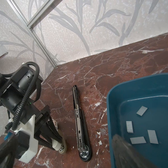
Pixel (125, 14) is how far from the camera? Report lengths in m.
0.516 m.
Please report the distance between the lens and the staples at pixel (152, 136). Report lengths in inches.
9.4 in.
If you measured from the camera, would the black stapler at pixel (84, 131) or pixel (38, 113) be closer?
Pixel (38, 113).
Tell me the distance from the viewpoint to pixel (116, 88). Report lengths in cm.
30.2 cm.
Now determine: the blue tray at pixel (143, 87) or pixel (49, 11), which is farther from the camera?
Pixel (49, 11).
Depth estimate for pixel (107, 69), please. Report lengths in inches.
19.3 in.
